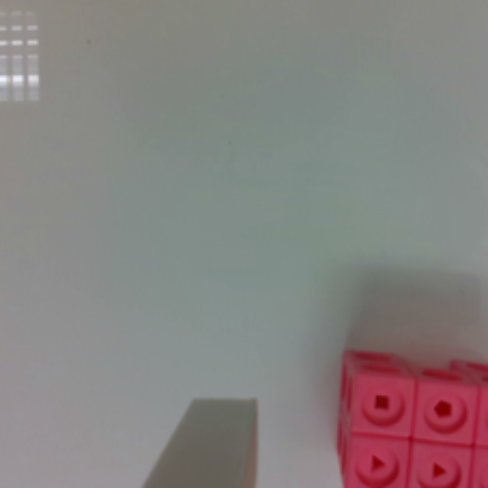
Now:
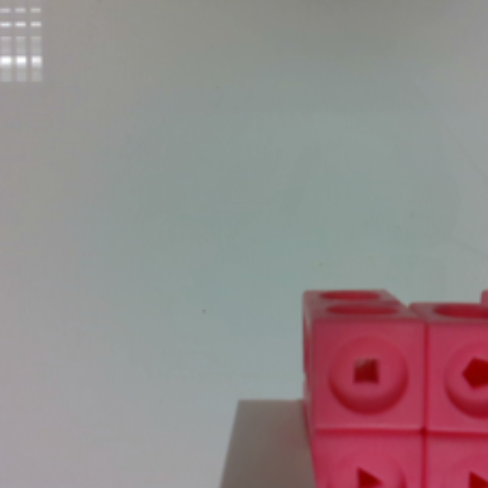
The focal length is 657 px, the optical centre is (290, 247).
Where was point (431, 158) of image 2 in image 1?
[483, 219]
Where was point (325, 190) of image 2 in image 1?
[359, 259]
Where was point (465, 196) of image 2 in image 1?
out of view
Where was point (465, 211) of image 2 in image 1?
out of view
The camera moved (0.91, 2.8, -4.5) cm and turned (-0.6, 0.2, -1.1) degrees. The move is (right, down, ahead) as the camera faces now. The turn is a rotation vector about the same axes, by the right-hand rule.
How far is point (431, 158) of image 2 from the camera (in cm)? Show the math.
Match in image 1: (483, 219)
Lens distortion: small
Without the rotation = (483, 219) rotated by (0.6, -0.2, 1.1) degrees = (481, 216)
Shift in y = 216 - 158 = 58 px
Pixels from centre = 216 - 247 = -31 px
Depth = (focal length * move down - pixels from centre * move ahead) / shift = (657 * 2.8 - (-31) * (-4.5)) / 58 = (1839.6 - 139.5) / 58 = 1700.1 / 58 = 29.3 cm
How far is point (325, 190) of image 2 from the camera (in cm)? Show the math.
Match in image 1: (359, 259)
Lens distortion: small
Without the rotation = (359, 259) rotated by (0.6, -0.2, 1.1) degrees = (356, 253)
Shift in y = 253 - 190 = 63 px
Pixels from centre = 253 - 247 = 6 px
Depth = (focal length * move down - pixels from centre * move ahead) / shift = (657 * 2.8 - 6 * (-4.5)) / 63 = (1839.6 - (-27)) / 63 = 1866.6 / 63 = 29.6 cm
